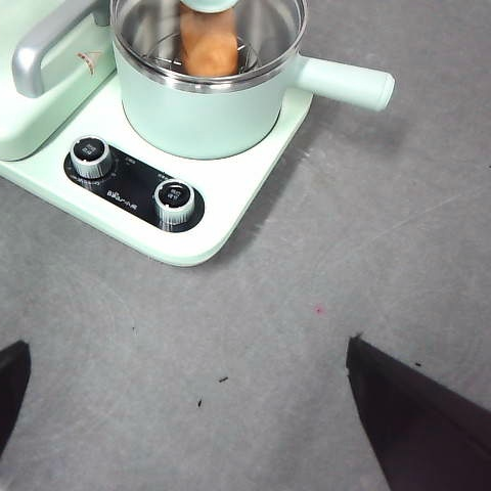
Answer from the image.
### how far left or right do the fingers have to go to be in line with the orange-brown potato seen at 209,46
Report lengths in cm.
Right 1.7 centimeters.

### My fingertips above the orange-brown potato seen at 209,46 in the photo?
No.

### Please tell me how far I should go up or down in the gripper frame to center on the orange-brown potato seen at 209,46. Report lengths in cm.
Up 8.6 centimeters.

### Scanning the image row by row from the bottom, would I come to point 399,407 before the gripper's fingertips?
Yes.

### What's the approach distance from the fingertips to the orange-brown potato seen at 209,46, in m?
0.305 meters.

